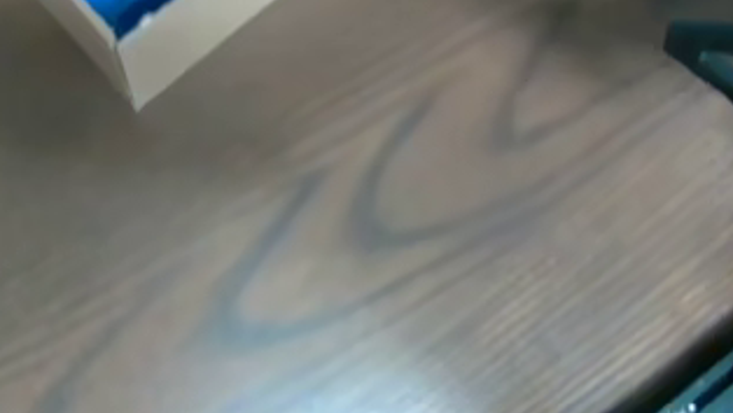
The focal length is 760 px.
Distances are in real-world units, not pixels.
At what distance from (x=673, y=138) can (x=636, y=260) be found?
7.6 cm

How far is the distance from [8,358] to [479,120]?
0.289 meters

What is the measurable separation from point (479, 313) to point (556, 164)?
97 mm

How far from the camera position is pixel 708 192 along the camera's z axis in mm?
462

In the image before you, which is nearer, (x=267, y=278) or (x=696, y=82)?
(x=267, y=278)

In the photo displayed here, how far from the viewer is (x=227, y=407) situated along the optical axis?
0.389m

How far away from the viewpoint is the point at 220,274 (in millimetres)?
400

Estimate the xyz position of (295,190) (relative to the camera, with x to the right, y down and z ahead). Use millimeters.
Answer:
(-40, -9, 417)

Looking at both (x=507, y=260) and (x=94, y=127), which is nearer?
(x=94, y=127)

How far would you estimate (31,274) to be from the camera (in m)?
0.381

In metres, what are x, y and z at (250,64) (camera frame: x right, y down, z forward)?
(-0.066, -0.080, 0.425)

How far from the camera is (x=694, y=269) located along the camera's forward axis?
1.481 ft

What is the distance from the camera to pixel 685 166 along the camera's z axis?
0.462 m

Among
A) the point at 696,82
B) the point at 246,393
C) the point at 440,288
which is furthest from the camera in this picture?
the point at 696,82

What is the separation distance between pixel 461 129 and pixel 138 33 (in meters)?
0.196

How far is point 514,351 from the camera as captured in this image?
1.389 ft

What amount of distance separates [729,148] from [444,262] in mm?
184

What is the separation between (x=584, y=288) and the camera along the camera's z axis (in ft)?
1.435

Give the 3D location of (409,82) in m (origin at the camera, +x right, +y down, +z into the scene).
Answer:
(0.023, -0.070, 0.440)

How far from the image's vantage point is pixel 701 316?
44.7 cm

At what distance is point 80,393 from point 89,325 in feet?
0.116

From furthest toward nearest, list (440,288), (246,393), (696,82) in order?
(696,82) > (440,288) > (246,393)

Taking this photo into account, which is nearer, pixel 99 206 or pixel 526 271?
pixel 99 206
